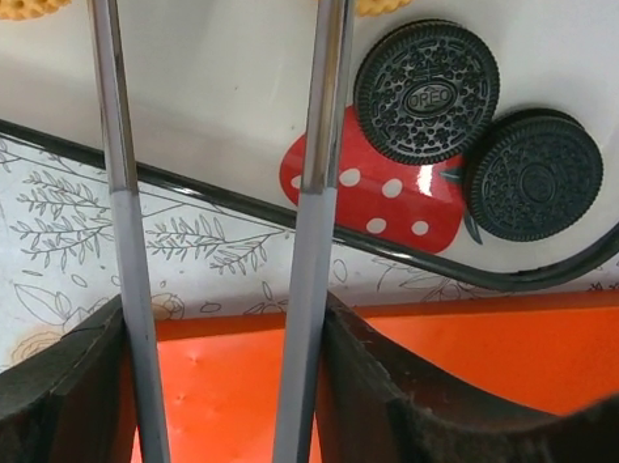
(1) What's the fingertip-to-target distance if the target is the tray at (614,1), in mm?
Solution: 161 mm
